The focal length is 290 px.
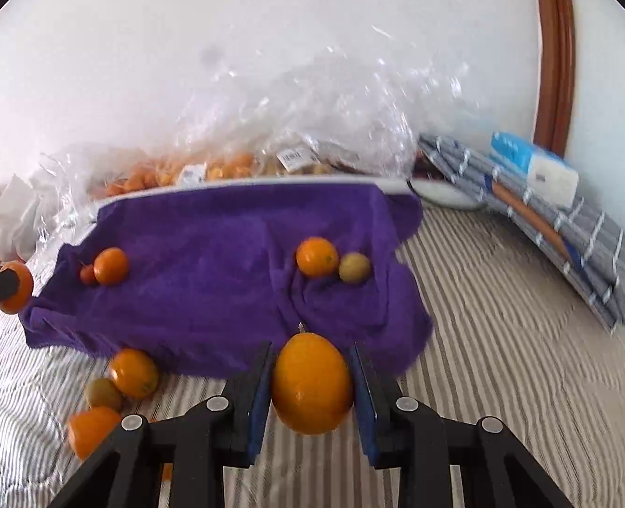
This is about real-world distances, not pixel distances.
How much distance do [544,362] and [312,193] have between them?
272 millimetres

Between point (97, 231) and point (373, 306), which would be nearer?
point (373, 306)

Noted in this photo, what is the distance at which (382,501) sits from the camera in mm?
101

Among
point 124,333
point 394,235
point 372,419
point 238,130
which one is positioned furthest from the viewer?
point 238,130

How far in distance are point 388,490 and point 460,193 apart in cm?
31.0

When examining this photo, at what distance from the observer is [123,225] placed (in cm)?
30.4

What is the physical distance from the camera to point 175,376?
0.167 meters

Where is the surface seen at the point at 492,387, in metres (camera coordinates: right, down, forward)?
(0.119, 0.085, 0.145)

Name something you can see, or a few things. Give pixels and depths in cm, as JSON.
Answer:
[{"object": "folded checked cloth", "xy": [553, 235], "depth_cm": 20.5}, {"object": "towel", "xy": [223, 263], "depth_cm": 24.8}, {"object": "yellow-orange fruit", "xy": [312, 384], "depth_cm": 9.2}, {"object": "tissue pack", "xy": [535, 168], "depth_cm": 26.1}]

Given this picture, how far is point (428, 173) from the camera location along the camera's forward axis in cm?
35.0

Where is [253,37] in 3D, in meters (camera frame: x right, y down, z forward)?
(-0.093, -0.348, 0.355)

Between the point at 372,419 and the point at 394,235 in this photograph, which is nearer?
the point at 372,419

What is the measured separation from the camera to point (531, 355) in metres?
0.157

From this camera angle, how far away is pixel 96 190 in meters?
0.349

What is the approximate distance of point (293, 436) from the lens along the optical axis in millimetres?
136

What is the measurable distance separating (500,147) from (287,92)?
13.14 inches

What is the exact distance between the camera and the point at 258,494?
0.352ft

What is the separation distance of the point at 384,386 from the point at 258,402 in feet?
0.134
